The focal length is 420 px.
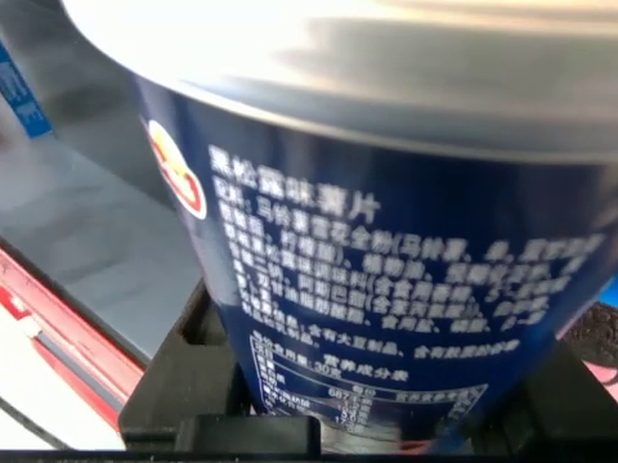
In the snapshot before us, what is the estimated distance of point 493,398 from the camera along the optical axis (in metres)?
0.068

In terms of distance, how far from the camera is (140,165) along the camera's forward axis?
472 mm

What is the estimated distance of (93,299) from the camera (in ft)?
1.192

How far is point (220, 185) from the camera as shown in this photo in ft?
0.147

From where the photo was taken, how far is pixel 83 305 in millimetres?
362

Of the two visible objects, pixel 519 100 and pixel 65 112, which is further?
pixel 65 112

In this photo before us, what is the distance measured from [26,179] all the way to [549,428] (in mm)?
537

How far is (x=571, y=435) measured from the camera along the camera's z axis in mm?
67

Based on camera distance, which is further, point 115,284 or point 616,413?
point 115,284

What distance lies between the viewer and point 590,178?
0.036 metres

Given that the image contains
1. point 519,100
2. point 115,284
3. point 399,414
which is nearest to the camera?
point 519,100

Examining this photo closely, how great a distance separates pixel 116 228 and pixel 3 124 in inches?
10.40

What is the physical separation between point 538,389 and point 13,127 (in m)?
0.628

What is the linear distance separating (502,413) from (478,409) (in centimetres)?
1.1

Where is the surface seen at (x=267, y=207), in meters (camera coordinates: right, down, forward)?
(-0.004, -0.002, 0.044)

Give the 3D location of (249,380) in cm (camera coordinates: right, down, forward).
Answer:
(-1.1, 2.8, 7.9)

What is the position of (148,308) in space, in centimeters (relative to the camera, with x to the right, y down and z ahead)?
(-13.3, 6.4, 35.4)

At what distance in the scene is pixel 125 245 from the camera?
1.314 feet

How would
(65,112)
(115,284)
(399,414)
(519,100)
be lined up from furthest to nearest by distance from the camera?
(65,112) > (115,284) > (399,414) > (519,100)

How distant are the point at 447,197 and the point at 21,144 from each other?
59.5 cm

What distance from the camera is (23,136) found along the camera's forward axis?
1.690 ft

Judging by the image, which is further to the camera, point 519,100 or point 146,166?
point 146,166

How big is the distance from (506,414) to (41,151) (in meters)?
0.559
